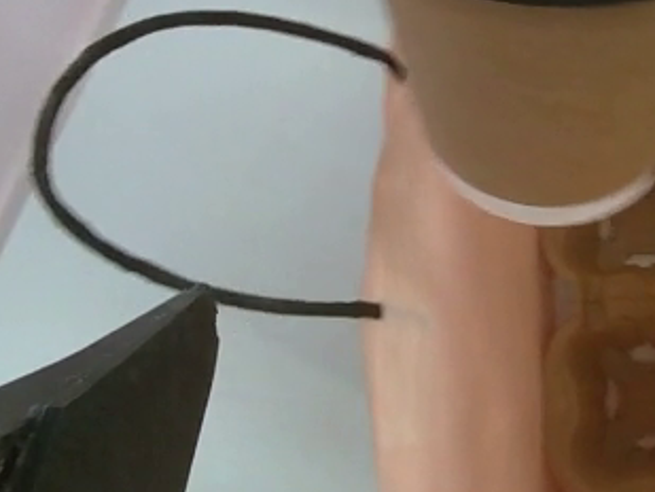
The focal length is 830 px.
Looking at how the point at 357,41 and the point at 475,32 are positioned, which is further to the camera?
the point at 357,41

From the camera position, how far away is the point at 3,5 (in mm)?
625

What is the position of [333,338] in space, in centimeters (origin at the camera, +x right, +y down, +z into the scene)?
(0.5, 5.8, 53.7)

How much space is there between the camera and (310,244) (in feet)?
1.828

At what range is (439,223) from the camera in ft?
1.024

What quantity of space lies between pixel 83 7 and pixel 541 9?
0.609m

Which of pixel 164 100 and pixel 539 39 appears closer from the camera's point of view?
pixel 539 39

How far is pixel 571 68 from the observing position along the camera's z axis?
143mm

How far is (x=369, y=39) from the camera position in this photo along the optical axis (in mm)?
567

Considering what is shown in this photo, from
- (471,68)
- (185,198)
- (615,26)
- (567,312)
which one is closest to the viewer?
(615,26)

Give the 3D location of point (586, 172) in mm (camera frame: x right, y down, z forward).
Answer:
(56, -16, 174)

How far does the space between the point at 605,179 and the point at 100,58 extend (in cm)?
56.3

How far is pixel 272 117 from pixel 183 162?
76mm

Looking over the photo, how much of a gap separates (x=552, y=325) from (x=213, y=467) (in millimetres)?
242

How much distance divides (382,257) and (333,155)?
297 millimetres

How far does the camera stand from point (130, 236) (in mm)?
624

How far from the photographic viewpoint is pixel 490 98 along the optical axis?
0.520ft

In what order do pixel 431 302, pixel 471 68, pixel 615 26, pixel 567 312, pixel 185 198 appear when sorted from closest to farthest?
pixel 615 26, pixel 471 68, pixel 431 302, pixel 567 312, pixel 185 198

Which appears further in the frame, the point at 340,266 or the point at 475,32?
the point at 340,266

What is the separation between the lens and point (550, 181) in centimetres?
17.8

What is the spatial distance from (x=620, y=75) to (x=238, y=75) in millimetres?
490

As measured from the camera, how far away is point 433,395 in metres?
0.298

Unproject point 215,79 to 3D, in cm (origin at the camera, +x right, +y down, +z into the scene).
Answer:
(-8.1, -12.2, 61.8)
